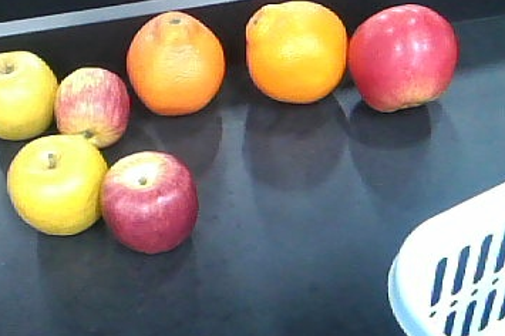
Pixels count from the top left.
**Question:** If someone accidentally deleted half the image and the round dark-red apple vanished, which half went, right or left?
**Answer:** left

**Question:** To move the round dark-red apple toward the frame edge it is already nearest, should the wrist yaw left or right?
**Answer:** right

